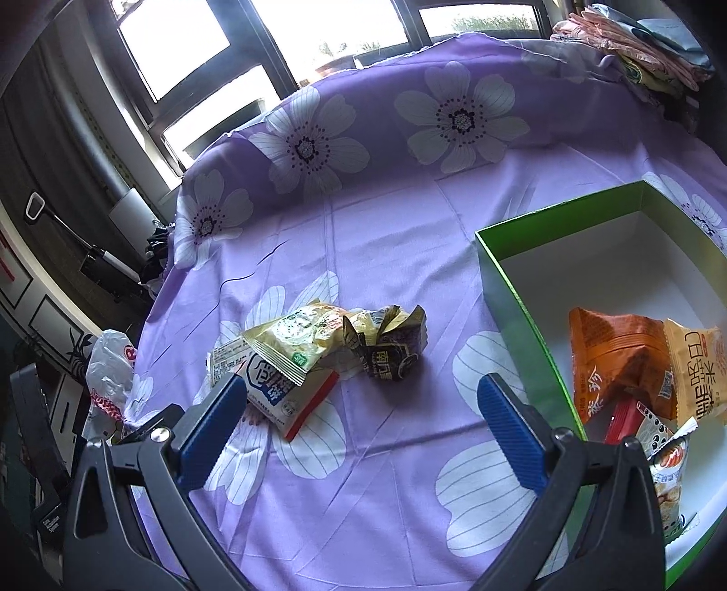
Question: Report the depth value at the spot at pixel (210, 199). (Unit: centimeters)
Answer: Approximately 53.9 cm.

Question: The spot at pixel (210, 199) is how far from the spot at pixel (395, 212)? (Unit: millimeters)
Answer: ~446 mm

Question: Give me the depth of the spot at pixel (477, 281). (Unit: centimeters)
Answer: It's about 24.1 cm away.

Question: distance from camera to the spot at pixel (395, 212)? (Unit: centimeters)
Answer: It's roughly 36.2 cm from the lens.

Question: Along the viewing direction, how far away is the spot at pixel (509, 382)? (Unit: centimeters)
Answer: Approximately 17.3 cm.

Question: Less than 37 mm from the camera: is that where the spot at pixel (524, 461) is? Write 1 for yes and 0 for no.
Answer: 0

